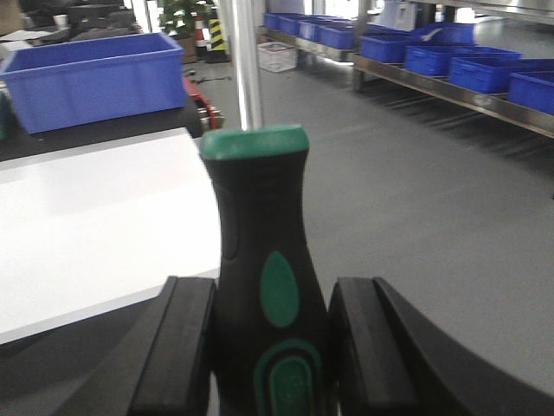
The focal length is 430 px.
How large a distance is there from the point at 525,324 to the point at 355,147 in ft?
5.17

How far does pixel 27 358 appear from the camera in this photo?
165.8 cm

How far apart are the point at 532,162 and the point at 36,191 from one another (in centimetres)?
252.4

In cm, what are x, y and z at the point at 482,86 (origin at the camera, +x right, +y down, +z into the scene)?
(120.1, -62.9, 250.2)

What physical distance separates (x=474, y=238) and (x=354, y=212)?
1.815 ft

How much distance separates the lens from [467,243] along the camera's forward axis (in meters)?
1.87

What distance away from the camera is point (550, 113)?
213.8cm

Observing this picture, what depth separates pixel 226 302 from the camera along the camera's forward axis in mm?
100

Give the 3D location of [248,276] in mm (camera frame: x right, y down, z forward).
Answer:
(-6, 19, 99)

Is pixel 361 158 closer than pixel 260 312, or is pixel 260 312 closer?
pixel 260 312

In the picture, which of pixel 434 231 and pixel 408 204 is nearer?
pixel 434 231

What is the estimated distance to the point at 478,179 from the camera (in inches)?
92.36

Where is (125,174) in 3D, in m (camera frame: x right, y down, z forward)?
(-0.359, -0.047, 1.026)

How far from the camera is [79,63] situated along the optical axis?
1.12 metres

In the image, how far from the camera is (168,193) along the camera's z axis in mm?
933

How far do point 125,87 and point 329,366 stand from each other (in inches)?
48.63

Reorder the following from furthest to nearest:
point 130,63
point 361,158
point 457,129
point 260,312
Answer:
point 457,129 → point 361,158 → point 130,63 → point 260,312

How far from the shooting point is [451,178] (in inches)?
93.52

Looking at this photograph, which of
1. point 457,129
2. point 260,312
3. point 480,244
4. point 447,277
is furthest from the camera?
point 457,129

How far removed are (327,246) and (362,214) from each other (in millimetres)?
316

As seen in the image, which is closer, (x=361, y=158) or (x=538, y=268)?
(x=538, y=268)

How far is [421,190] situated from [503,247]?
555 mm

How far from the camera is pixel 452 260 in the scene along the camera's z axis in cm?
179.1
